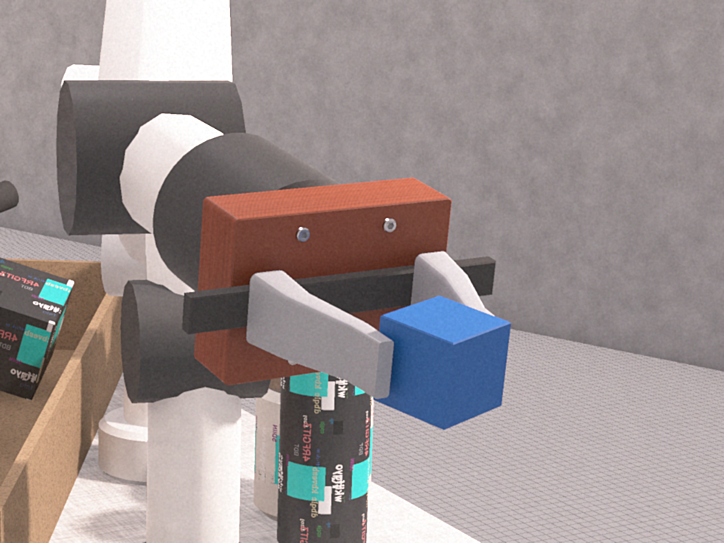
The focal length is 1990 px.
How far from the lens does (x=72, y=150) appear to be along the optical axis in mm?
788

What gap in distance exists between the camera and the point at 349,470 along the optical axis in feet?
3.752

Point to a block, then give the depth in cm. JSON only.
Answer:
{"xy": [445, 361], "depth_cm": 61.3}

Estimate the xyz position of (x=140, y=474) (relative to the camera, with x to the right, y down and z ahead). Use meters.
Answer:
(-0.141, 0.130, 1.272)

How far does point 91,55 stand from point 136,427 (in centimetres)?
422.0

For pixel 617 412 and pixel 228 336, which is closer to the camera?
pixel 228 336

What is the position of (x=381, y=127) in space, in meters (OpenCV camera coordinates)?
(0.047, -0.351, 4.859)

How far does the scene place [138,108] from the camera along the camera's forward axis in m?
0.788

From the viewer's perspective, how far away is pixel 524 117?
4.609 m

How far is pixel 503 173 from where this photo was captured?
4.667 meters

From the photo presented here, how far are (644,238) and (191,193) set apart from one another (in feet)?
12.505

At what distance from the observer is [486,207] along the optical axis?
4.709 metres

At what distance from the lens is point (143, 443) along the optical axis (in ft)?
4.156

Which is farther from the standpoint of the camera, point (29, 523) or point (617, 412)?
point (617, 412)

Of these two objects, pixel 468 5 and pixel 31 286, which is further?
pixel 468 5

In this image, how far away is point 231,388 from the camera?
1.012 meters

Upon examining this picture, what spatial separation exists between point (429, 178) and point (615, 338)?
24.07 inches

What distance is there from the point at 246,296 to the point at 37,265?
3.091ft
